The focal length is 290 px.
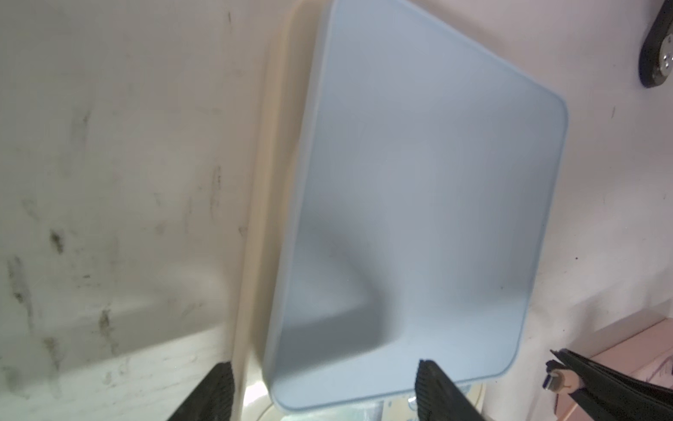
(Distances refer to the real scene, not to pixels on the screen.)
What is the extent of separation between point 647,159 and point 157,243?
37.2 centimetres

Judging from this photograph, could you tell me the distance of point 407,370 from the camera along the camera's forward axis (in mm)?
119

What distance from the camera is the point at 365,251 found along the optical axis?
101 millimetres

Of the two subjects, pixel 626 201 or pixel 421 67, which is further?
pixel 626 201

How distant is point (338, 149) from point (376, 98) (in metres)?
0.02

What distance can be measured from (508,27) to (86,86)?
7.36 inches

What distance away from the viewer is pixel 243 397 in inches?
4.26

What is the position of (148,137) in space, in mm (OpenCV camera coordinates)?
(-57, -21, 87)

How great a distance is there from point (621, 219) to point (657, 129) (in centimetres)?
8.5

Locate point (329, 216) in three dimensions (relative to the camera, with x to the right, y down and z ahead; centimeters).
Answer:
(-0.2, 0.2, 9.3)

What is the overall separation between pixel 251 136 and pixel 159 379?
88mm

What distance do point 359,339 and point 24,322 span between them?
0.340 ft

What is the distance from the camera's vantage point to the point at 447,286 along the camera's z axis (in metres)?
0.12

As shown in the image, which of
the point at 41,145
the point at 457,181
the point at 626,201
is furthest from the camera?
the point at 626,201

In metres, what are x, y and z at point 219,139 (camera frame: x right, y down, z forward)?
(-0.039, -0.022, 0.096)

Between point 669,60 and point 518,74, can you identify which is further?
point 669,60

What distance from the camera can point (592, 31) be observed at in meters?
0.20

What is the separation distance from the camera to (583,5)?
18.6 centimetres

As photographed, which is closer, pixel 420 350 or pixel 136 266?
pixel 136 266

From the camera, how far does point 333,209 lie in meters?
0.09

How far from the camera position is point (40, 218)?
0.257ft

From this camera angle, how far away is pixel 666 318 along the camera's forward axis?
33.3 centimetres

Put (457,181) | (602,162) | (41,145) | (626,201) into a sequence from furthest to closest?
(626,201)
(602,162)
(457,181)
(41,145)
